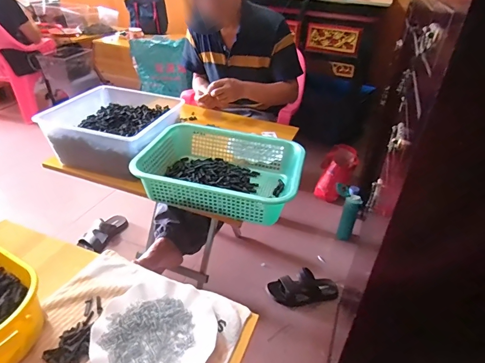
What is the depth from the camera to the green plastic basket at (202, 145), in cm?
88.2
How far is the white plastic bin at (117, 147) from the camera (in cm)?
99.4
